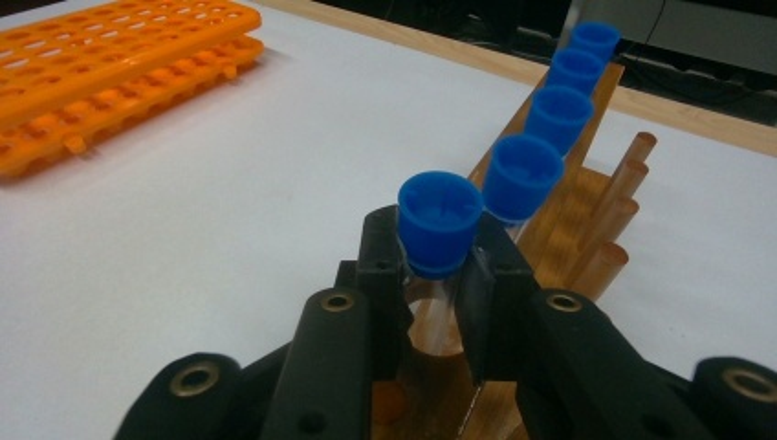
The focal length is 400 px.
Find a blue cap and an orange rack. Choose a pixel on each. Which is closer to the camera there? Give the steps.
Blue cap: at (440, 200), depth ≈ 8.6 cm
Orange rack: at (101, 65), depth ≈ 27.9 cm
Compare the depths: 8.6 < 27.9
Closer to the camera: blue cap
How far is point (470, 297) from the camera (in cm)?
8.3
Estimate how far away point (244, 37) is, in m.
0.369
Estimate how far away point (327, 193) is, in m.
0.264
